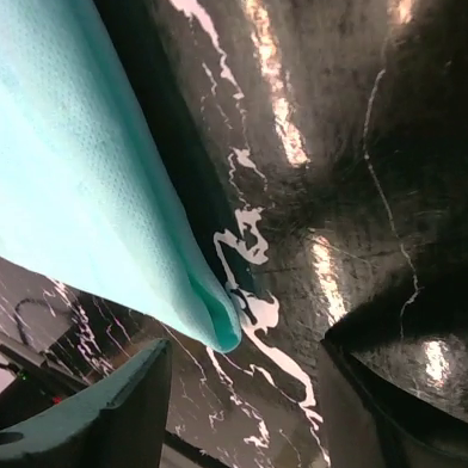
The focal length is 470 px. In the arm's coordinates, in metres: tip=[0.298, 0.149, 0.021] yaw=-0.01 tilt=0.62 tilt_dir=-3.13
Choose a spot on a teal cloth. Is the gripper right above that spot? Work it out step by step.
Teal cloth: at (2, 116)
Spot straight below the gripper: (270, 315)
Error right in the picture ≈ -0.082 m
Error up in the picture ≈ 0.056 m
Picture right, in the arm's axes = (cos(yaw), sin(yaw)) = (cos(-0.01), sin(-0.01)) = (1.000, -0.010)
Picture up, in the arm's axes = (-sin(yaw), cos(yaw)) = (0.010, 1.000)
Move = error right × picture right + error up × picture up = -0.082 × (1.000, -0.010) + 0.056 × (0.010, 1.000) = (-0.081, 0.057) m
New position = tip + move = (0.298, 0.149) + (-0.081, 0.057) = (0.217, 0.206) m
Length of the move = √((-0.081)² + 0.057²) = 0.099 m
Lined up (within 0.02 m)? 0.099 ≥ 0.02, so no
